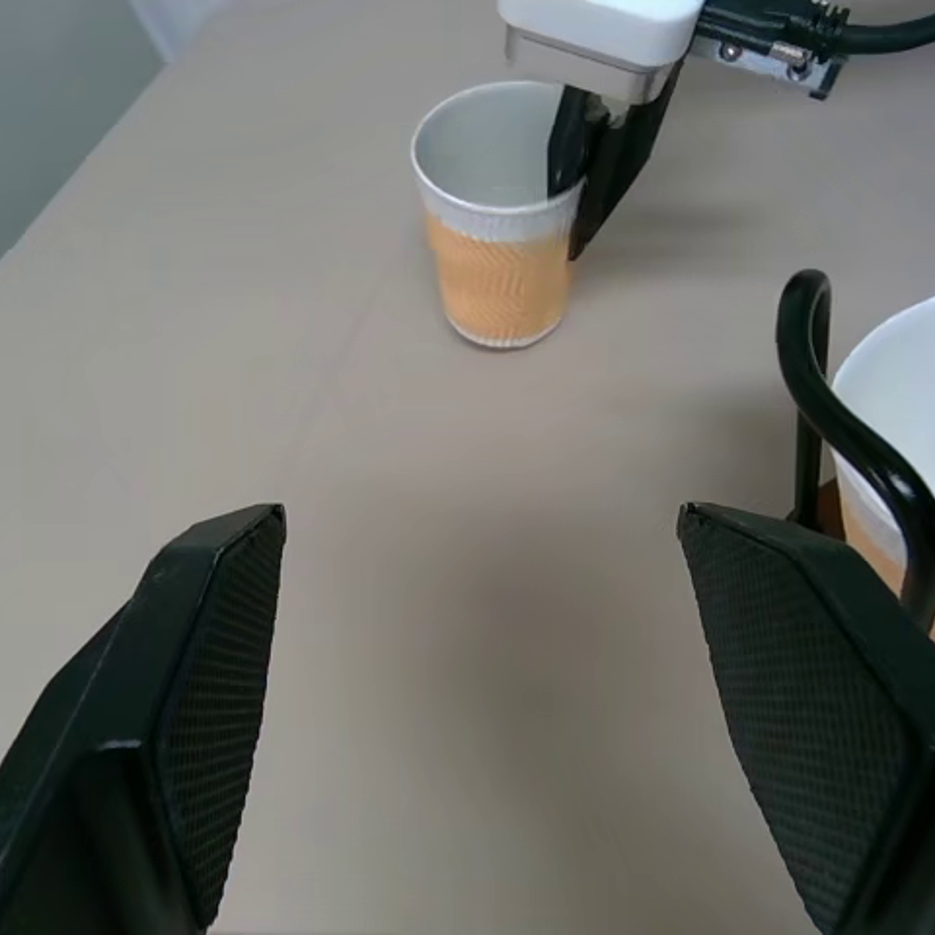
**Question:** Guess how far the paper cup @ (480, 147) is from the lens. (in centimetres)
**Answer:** About 32.3 centimetres.

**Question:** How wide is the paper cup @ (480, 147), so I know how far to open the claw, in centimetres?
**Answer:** About 6.0 centimetres.

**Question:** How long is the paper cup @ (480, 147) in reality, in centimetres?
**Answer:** About 10.7 centimetres.

